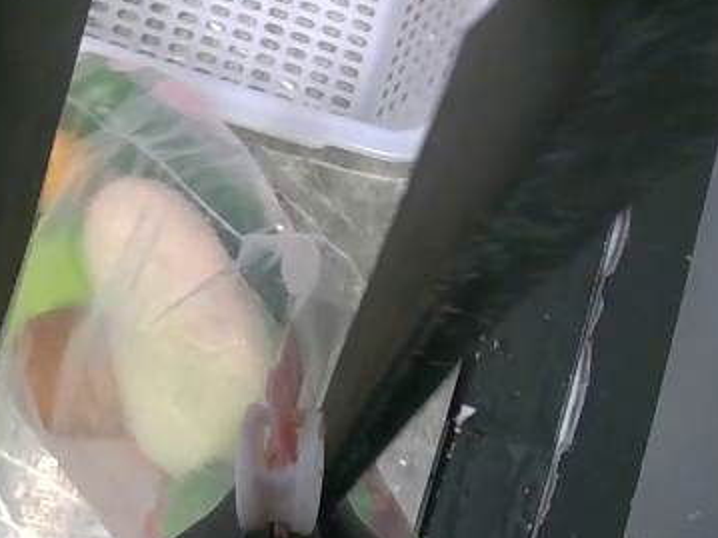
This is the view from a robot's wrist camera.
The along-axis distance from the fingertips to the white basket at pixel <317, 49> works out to 14 inches.
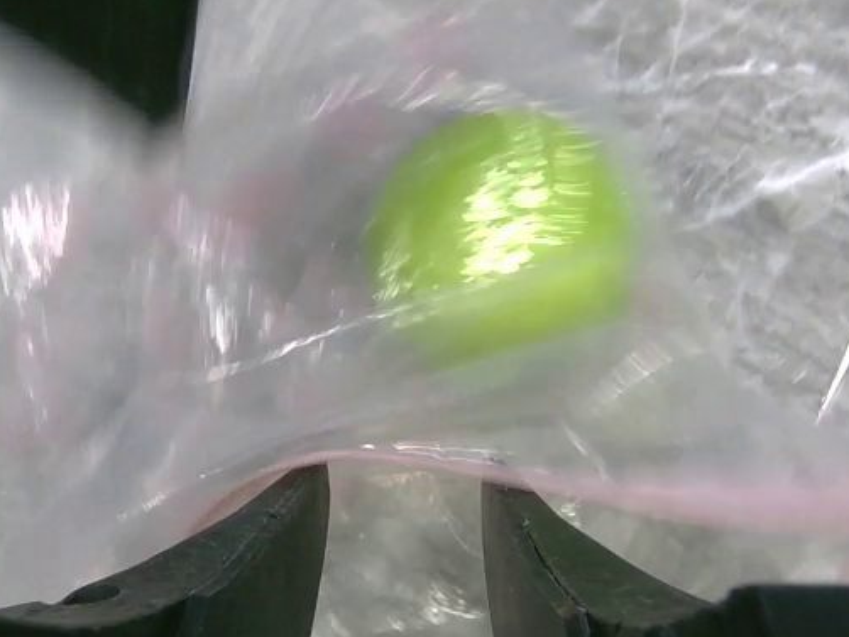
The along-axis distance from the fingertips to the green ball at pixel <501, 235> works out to 4 inches.
